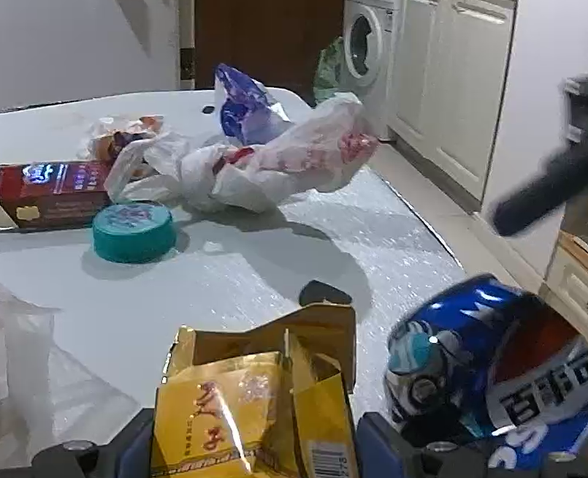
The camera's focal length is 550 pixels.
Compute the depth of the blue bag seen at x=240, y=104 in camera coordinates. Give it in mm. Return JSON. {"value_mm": 444}
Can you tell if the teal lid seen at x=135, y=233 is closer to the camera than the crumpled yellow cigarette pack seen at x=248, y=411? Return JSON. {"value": false}
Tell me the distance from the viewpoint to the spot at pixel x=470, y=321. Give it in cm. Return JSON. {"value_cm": 18.1}
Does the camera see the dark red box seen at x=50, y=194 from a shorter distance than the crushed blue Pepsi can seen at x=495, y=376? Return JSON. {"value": false}
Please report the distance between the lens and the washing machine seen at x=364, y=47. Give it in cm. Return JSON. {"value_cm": 276.7}
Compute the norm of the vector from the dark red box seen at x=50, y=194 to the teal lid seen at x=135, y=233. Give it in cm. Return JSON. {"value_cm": 7.7}
